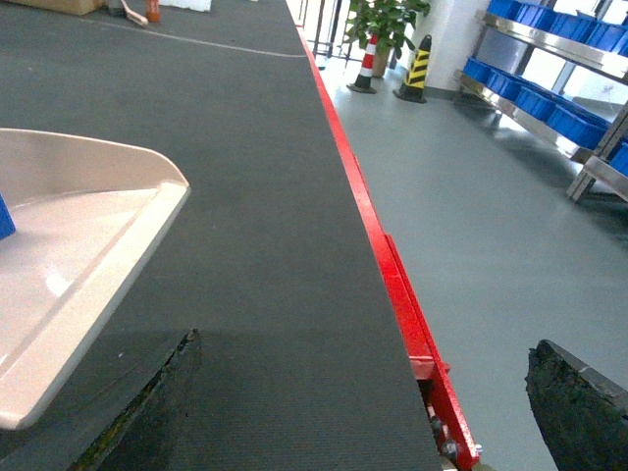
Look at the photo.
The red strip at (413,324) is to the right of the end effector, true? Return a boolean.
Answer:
true
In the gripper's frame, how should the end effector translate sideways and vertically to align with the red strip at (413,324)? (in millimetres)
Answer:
96 mm right; 243 mm down
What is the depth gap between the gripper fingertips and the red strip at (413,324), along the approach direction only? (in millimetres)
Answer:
277 mm
